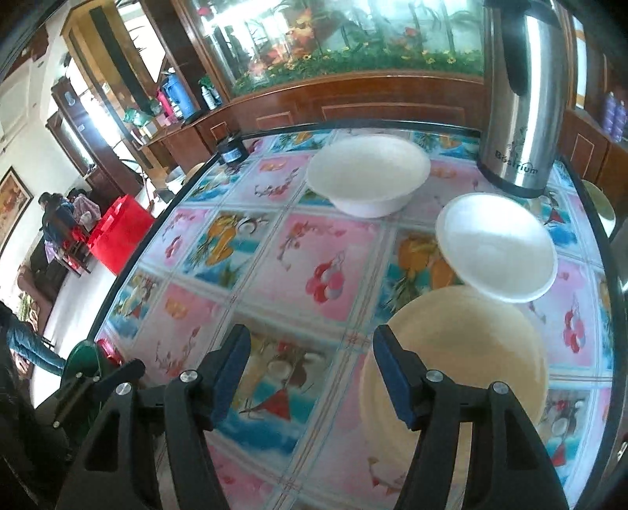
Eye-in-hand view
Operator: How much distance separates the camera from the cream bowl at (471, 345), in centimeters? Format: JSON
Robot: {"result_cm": 16.6}
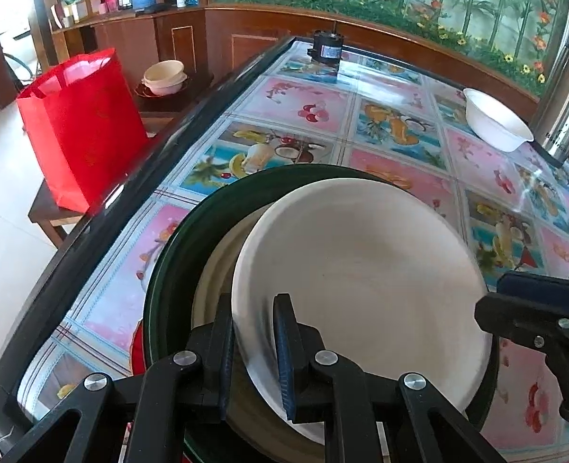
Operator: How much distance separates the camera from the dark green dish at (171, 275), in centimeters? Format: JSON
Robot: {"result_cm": 12.3}
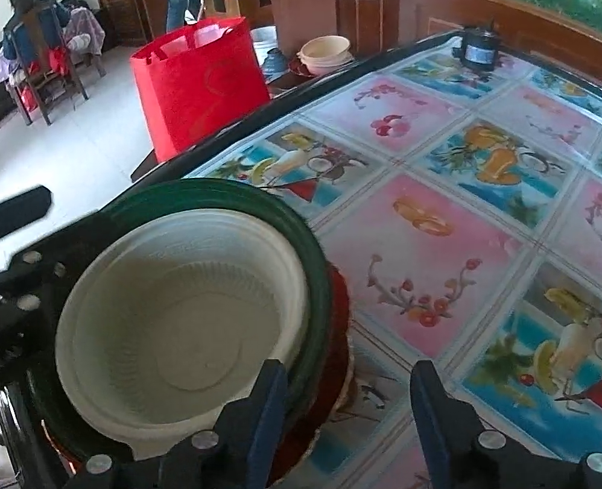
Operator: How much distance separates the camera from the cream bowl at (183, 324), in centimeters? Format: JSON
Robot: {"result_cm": 20.6}
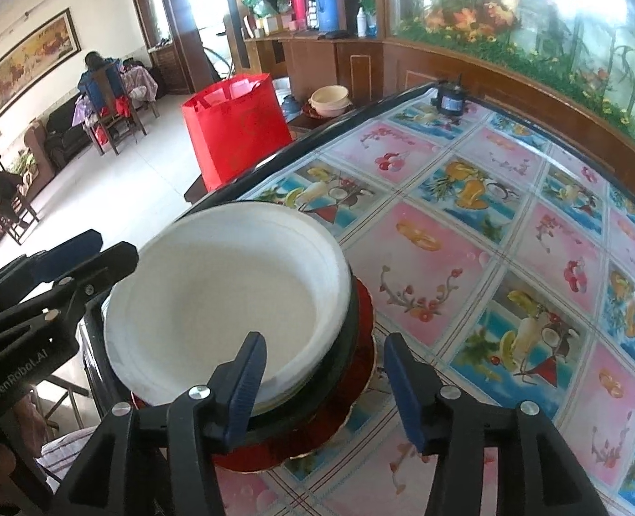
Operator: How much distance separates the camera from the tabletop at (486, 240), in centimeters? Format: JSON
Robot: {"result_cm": 26.9}
